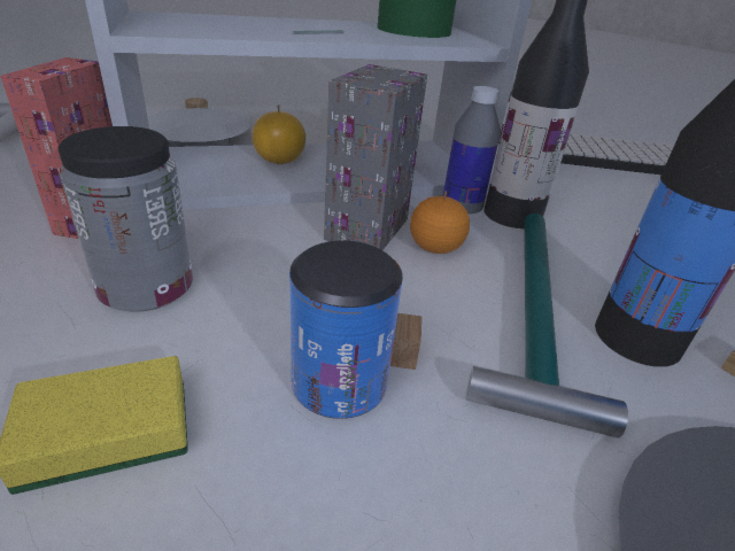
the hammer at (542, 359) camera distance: 38.4 cm
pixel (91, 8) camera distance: 45.5 cm
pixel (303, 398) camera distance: 35.0 cm
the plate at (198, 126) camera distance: 82.3 cm
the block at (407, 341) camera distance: 38.3 cm
